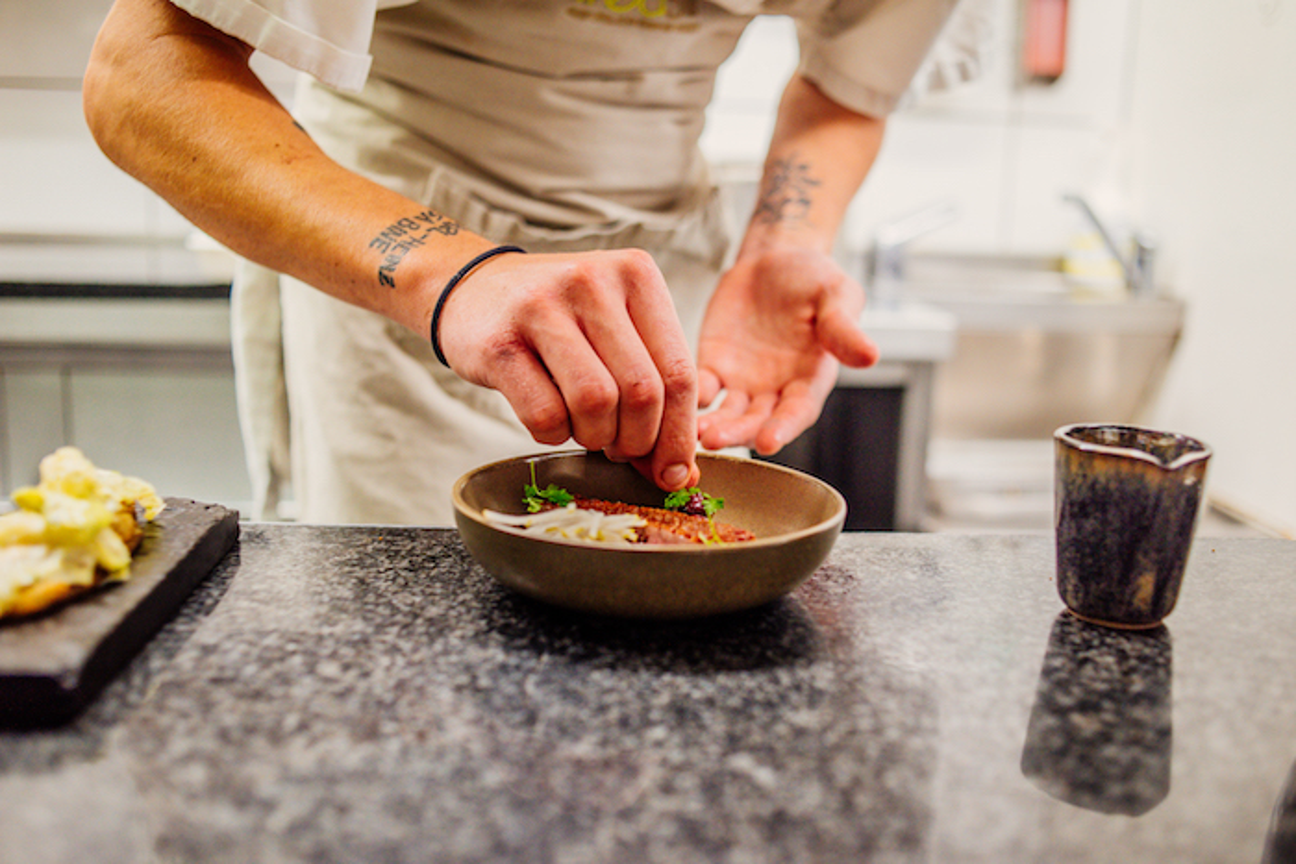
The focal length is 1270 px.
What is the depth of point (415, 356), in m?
0.901
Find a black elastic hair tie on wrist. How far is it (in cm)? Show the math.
Position in the image: (452, 285)
Endpoints: (432, 348), (497, 246)
Apparent size = sqrt((497 - 432)^2 + (348 - 246)^2) = 121 px
True size: about 5.9 cm
Depth = focal length * true size / apparent size = 1270 * 5.9 / 121 = 61.9 cm
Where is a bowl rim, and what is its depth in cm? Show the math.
Position in the image: (656, 550)
Endpoints: (452, 498), (845, 520)
Apparent size = sqrt((845 - 452)^2 + (520 - 498)^2) = 394 px
True size: about 17.5 cm
Depth = focal length * true size / apparent size = 1270 * 17.5 / 394 = 56.4 cm
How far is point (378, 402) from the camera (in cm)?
90.3
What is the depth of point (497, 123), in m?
0.865
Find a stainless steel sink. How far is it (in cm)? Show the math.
Position in the image: (1039, 346)
Endpoints: (906, 298), (1165, 369)
Apparent size = sqrt((1165 - 906)^2 + (369 - 298)^2) = 269 px
True size: about 35.3 cm
Depth = focal length * true size / apparent size = 1270 * 35.3 / 269 = 166.7 cm
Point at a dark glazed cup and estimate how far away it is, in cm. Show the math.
Position in the image: (1124, 520)
Endpoints: (1115, 626), (1132, 426)
Apparent size = sqrt((1132 - 1115)^2 + (626 - 426)^2) = 201 px
True size: about 8.9 cm
Depth = focal length * true size / apparent size = 1270 * 8.9 / 201 = 56.2 cm
